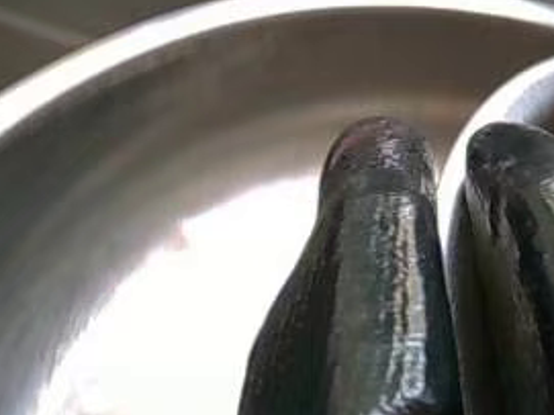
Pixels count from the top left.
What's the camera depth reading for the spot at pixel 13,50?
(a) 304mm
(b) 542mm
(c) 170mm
(b) 542mm

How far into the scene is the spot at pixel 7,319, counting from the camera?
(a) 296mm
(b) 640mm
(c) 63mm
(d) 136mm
(d) 136mm

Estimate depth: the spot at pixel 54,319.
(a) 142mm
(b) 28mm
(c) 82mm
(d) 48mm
(a) 142mm

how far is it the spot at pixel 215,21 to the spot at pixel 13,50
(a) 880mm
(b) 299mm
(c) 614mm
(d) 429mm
(d) 429mm

